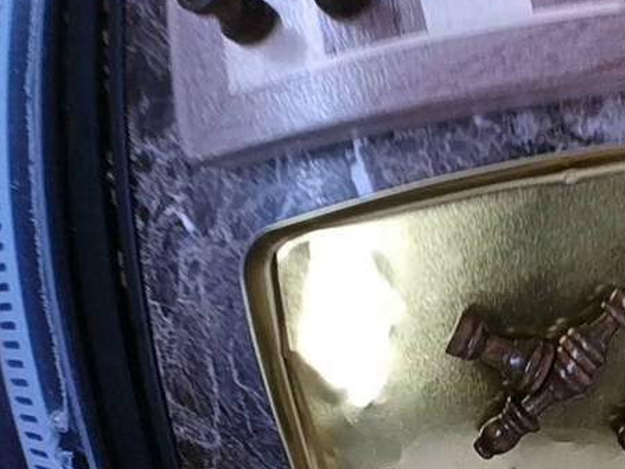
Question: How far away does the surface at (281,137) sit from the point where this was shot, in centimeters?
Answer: around 13.8 centimeters

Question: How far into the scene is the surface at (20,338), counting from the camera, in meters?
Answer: around 0.222 meters

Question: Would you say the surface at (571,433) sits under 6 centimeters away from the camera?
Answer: no

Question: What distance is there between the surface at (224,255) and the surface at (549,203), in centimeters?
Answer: around 11.4 centimeters

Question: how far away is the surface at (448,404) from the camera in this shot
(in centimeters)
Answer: around 14.7 centimeters

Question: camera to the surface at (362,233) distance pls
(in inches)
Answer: around 6.0 inches

